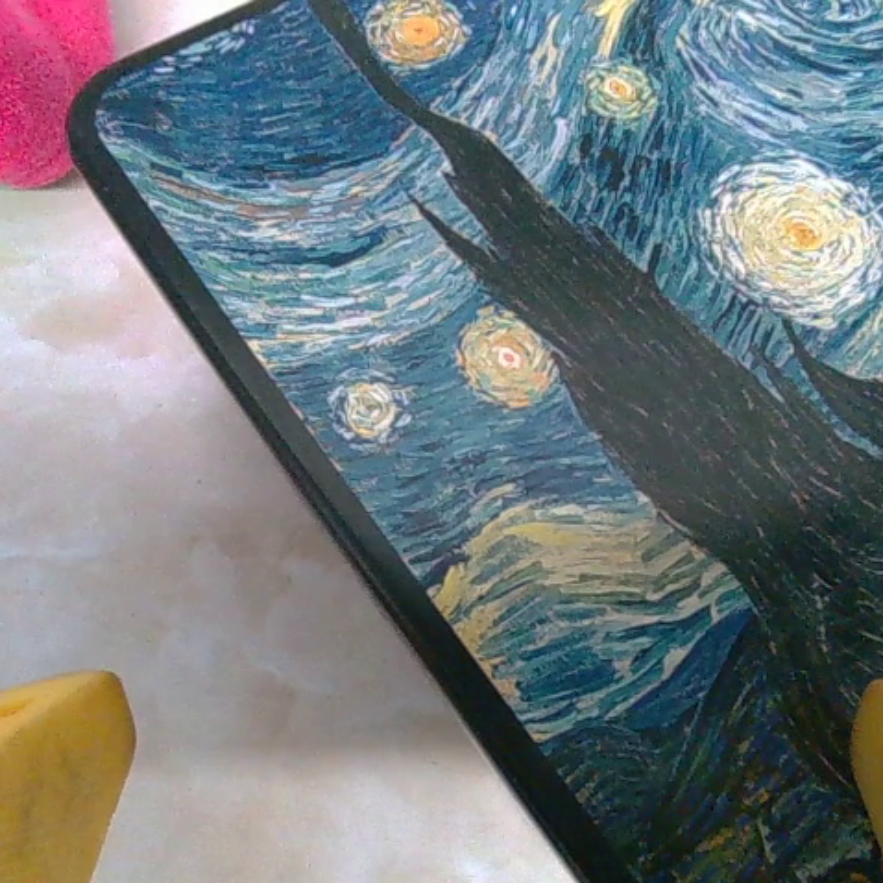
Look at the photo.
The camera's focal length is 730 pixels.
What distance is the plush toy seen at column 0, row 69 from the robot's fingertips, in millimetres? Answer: about 157 millimetres
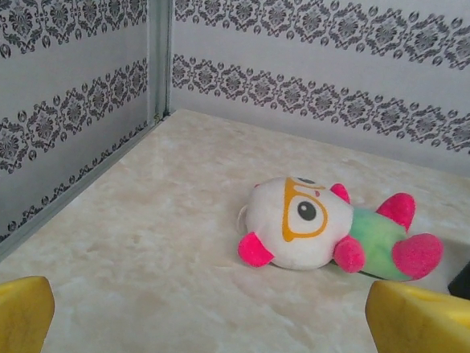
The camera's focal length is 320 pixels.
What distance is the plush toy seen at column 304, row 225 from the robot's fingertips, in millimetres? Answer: about 239 millimetres
